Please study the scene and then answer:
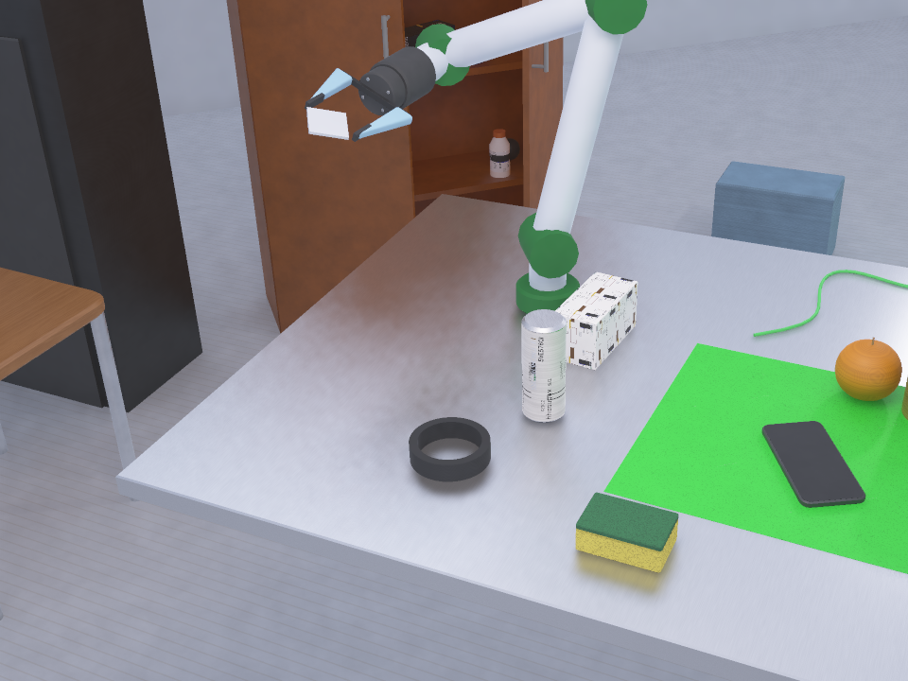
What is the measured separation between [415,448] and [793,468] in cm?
42.9

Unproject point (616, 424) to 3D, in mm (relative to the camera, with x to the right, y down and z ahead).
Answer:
(197, 102, 1434)

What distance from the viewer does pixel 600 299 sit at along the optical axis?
1559 mm

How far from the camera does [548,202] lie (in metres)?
1.600

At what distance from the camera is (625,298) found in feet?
5.163

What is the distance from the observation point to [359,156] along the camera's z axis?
2.628 m

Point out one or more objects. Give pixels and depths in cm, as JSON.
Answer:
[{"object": "tile", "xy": [327, 123], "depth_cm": 149.9}]

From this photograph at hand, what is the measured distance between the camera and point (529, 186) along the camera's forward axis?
2.601 metres

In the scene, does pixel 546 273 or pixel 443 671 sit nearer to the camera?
pixel 546 273

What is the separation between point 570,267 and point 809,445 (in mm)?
426

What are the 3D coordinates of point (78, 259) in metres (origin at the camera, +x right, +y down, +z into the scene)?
(-0.790, -0.170, 2.483)

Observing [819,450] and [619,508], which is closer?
[619,508]

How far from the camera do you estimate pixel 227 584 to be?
7.096 ft

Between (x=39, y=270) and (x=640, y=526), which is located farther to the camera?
(x=39, y=270)

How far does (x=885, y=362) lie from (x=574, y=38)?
351.1 cm

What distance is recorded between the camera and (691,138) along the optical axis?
3975 mm

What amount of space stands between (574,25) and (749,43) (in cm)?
360.0

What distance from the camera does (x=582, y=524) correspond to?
1220 mm
